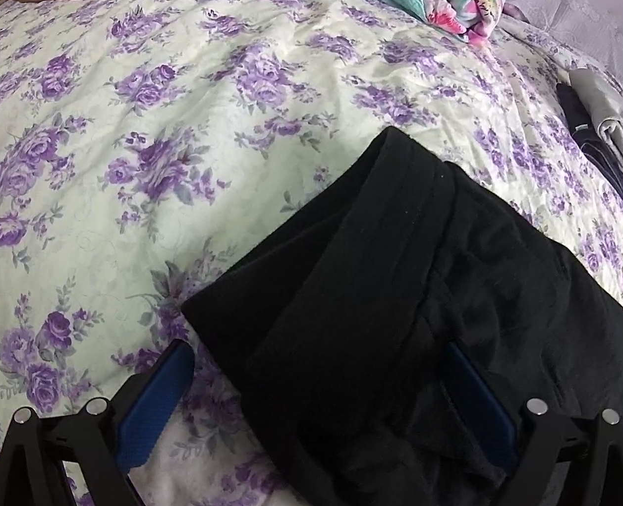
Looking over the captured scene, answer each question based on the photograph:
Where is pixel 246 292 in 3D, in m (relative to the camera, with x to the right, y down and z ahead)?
(-0.020, 0.012, 0.093)

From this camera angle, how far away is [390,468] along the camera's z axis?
0.247 feet

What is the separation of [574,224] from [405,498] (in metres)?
0.294

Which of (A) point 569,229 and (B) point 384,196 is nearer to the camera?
(B) point 384,196

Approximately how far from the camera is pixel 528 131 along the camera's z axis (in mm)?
258

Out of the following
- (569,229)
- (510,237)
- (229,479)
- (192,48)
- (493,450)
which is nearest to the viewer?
(493,450)

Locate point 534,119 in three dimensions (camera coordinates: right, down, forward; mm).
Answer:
(276, -168, 279)

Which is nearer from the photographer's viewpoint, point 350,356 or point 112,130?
point 350,356

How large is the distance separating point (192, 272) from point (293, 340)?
0.173ft

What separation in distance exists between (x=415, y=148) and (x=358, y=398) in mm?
103

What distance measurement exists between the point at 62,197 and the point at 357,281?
0.138 metres

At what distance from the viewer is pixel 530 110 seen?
0.286 metres

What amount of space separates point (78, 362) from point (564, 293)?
0.746ft

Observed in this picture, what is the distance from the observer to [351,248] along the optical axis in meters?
0.100

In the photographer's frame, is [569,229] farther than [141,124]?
Yes

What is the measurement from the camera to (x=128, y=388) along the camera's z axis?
7.2 cm

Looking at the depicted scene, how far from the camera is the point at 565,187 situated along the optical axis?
239mm

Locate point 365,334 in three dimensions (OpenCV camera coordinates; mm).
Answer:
(16, 24, 89)

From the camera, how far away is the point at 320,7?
0.240m

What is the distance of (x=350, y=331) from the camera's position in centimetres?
8.8

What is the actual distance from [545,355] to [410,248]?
116 millimetres

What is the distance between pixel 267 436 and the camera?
0.268ft

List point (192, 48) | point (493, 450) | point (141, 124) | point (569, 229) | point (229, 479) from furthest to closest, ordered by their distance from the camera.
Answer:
point (569, 229)
point (192, 48)
point (141, 124)
point (229, 479)
point (493, 450)
